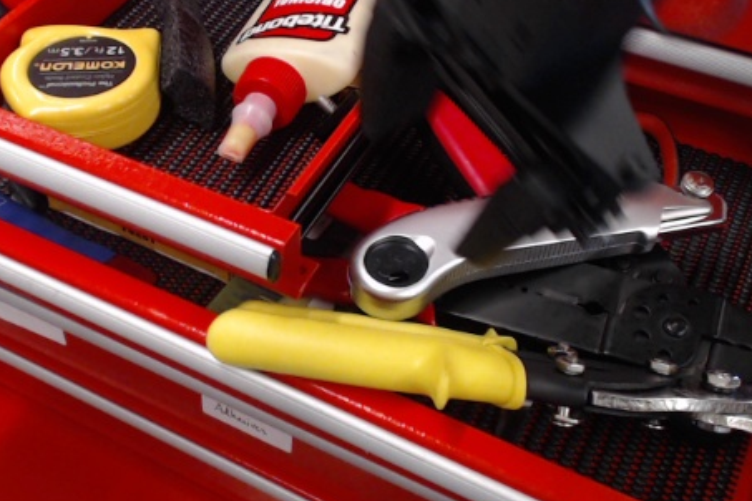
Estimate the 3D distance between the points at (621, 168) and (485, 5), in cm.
5.0
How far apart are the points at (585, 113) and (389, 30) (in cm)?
6.0
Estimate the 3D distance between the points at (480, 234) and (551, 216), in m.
0.027
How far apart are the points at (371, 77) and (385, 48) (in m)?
0.012
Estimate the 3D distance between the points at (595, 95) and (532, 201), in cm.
3.0
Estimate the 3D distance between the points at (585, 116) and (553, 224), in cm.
3.3
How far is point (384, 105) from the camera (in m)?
0.312
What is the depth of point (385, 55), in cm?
28.5
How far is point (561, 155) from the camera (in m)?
0.248
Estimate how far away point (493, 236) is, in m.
0.271
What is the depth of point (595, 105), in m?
0.243
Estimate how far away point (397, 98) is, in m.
0.314
